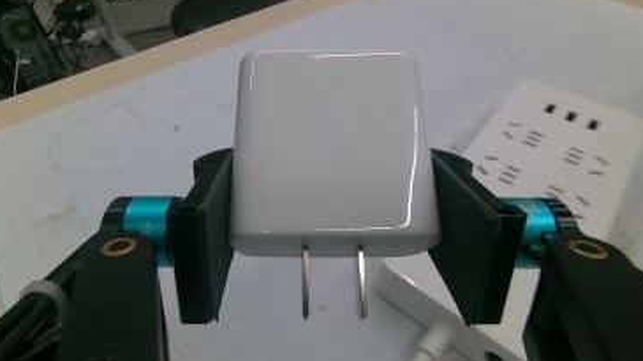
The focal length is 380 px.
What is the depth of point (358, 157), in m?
0.093
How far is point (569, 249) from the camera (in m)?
0.068
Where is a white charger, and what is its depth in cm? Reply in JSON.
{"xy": [333, 198], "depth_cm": 8.9}
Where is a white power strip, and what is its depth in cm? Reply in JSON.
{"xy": [554, 148], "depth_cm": 24.8}
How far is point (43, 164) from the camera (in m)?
0.290
